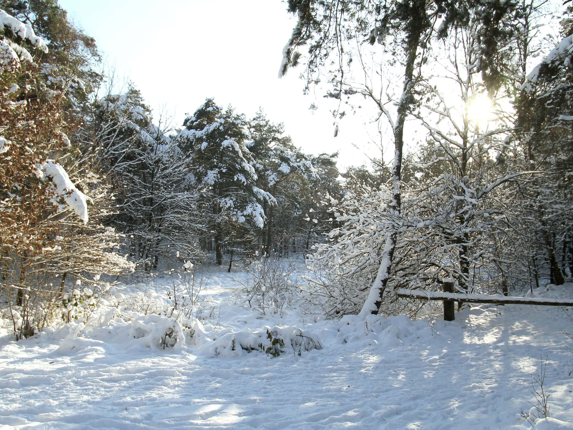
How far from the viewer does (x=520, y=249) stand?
30.3ft

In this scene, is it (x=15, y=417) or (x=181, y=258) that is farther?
(x=181, y=258)

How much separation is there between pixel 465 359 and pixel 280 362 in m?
2.68

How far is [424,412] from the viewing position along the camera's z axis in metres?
3.03

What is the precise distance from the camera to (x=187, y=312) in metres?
6.70

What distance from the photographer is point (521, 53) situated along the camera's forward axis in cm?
1014

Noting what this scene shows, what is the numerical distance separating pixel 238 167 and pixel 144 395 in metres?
18.1

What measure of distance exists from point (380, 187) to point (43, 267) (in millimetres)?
8306

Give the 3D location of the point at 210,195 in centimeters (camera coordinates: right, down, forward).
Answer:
(-480, -123, 2038)

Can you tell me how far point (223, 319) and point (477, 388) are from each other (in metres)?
5.26

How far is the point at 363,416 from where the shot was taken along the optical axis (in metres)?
2.95

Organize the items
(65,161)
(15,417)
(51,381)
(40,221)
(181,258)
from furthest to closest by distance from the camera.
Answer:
(181,258)
(65,161)
(40,221)
(51,381)
(15,417)

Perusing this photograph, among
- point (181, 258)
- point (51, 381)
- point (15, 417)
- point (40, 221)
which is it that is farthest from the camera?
point (181, 258)

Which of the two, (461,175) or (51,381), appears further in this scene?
(461,175)

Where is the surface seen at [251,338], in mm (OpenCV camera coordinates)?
(-538, 1900, 4889)

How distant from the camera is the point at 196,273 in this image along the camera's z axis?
17086mm

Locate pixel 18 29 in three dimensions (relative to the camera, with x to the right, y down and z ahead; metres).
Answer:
(-6.80, -4.71, 8.32)

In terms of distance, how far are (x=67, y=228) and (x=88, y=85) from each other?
9.83 meters

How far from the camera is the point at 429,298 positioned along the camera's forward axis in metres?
6.15

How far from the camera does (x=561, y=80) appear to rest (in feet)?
17.8

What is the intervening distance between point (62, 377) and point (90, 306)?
2350mm

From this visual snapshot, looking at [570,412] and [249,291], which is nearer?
[570,412]

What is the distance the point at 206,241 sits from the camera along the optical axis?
26.5 meters
